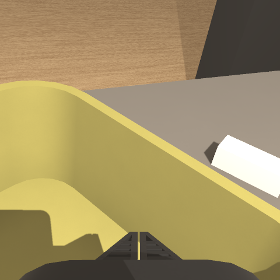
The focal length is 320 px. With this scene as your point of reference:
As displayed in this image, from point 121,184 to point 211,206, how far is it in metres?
0.067

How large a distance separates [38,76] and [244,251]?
227.6 centimetres

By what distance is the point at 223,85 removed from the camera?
18.42 inches

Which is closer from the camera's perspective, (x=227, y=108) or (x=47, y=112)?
(x=47, y=112)

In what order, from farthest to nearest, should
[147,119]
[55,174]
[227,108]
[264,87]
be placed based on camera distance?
[264,87] → [227,108] → [147,119] → [55,174]

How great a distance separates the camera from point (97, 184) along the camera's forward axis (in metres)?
0.231

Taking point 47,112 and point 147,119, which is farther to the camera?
point 147,119

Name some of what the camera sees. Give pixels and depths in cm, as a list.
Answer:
- block (252,165): 28.8 cm

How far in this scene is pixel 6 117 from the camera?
0.695ft

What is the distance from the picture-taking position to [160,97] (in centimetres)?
40.8

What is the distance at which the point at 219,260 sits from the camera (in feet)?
0.587

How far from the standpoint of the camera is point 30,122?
0.737 feet

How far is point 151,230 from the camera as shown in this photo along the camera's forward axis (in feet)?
0.688

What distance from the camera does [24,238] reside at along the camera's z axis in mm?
212

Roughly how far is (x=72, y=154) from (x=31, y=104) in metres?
0.047

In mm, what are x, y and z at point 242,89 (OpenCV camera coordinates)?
(150, -73, 467)

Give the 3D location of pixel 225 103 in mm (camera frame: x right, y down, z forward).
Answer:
(112, -48, 422)

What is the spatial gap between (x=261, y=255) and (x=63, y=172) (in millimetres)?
156
